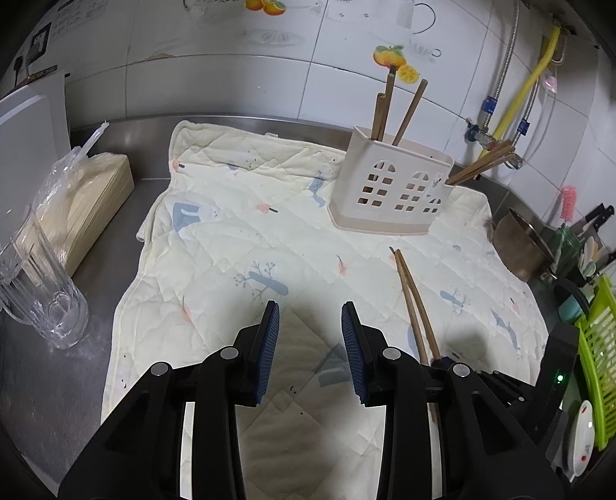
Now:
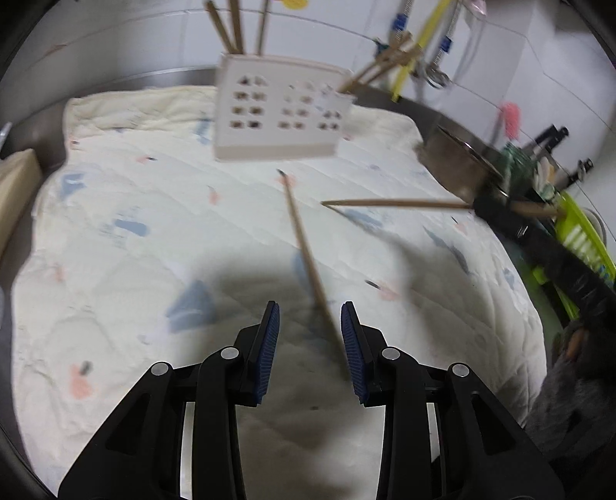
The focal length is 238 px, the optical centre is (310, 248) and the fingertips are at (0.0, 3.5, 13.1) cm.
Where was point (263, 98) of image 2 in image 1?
[389, 182]
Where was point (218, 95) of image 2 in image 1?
[349, 168]
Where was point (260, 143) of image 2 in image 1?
[376, 219]
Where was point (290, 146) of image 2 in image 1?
[398, 224]
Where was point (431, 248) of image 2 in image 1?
[493, 327]
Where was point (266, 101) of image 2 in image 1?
[390, 185]
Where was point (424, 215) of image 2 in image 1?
[491, 297]
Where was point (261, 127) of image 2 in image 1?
[381, 206]
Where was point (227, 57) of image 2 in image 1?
[369, 141]
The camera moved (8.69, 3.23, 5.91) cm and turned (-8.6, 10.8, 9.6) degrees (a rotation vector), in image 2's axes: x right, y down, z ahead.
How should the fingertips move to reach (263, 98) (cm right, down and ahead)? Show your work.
Same point in image 1: (389, 182)
Lens distortion: too large to triangulate
Estimated depth ≈ 23.9 cm
Right of the camera ≈ -5.6 cm
Down from the camera ≈ -18.0 cm
From the fingertips = (right, down, depth) - fingertips = (-5.6, -18.0, 23.9) - (0.0, 3.5, 13.1) = (-5.6, -21.5, 10.8) cm
Between the fingers? no
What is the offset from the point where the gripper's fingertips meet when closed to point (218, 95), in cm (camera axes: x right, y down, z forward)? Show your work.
Same point in image 1: (349, 168)
Lens distortion: too large to triangulate
Estimated depth ≈ 22.1 cm
Right of the camera ≈ -10.7 cm
Down from the camera ≈ -18.0 cm
From the fingertips = (right, down, depth) - fingertips = (-10.7, -18.0, 22.1) - (0.0, 3.5, 13.1) = (-10.7, -21.5, 9.0) cm
Between the fingers? no
